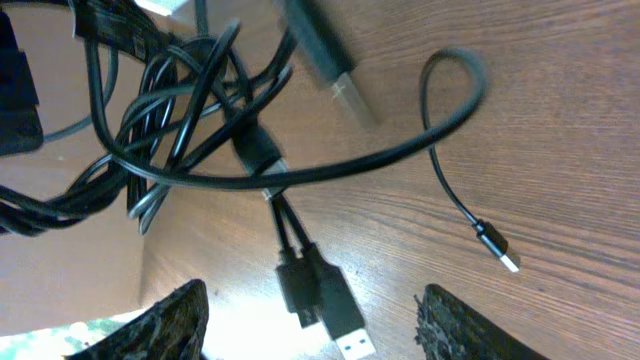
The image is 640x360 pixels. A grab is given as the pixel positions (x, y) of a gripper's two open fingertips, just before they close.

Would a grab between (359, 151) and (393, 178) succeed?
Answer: Yes

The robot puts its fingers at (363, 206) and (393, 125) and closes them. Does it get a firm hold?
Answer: Yes

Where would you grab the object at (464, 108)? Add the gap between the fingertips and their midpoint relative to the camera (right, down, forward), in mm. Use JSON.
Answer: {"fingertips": [[360, 188], [388, 137]], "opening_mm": 43, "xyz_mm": [42, -11, 238]}

